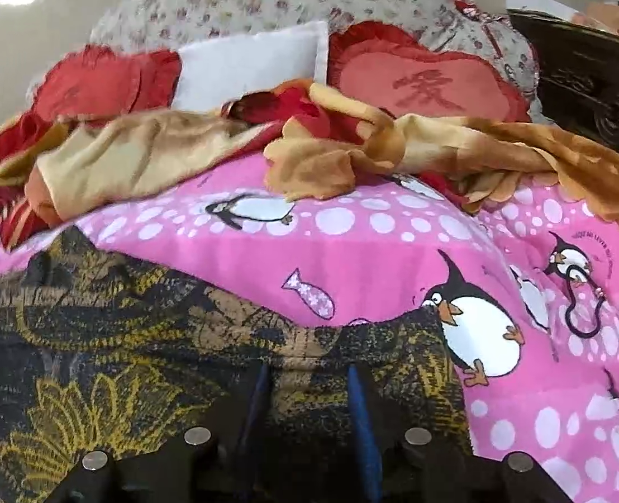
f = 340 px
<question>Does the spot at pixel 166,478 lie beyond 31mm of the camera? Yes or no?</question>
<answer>Yes.</answer>
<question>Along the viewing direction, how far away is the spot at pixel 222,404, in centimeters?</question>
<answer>~8.5cm.</answer>
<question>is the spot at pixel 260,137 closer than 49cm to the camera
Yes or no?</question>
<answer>Yes.</answer>
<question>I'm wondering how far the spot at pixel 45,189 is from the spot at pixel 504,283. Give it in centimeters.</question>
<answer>~29.0cm.</answer>
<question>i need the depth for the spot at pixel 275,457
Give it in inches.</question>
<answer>~3.3in.</answer>
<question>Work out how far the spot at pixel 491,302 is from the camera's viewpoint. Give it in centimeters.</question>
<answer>~12.6cm.</answer>
